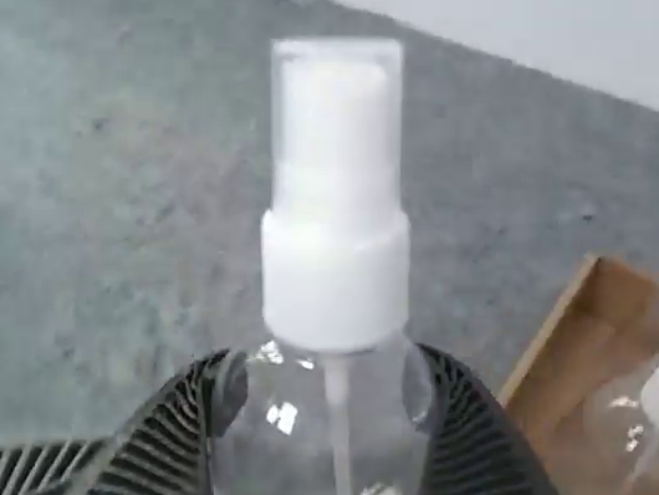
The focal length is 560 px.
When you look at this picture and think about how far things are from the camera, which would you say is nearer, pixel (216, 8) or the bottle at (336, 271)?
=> The bottle at (336, 271).
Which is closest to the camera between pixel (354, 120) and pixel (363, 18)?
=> Pixel (354, 120).
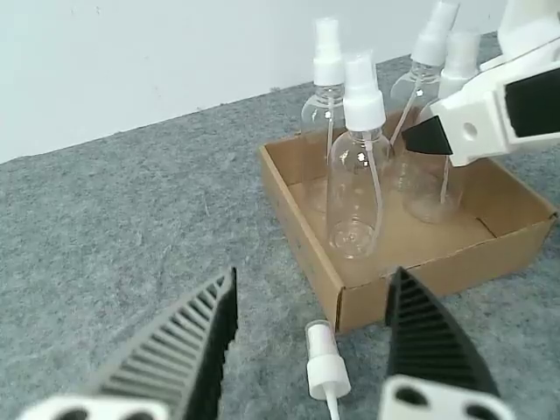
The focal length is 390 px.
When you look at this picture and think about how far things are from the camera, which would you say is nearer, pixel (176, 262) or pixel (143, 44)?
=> Pixel (176, 262).
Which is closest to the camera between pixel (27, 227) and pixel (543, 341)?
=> Pixel (543, 341).
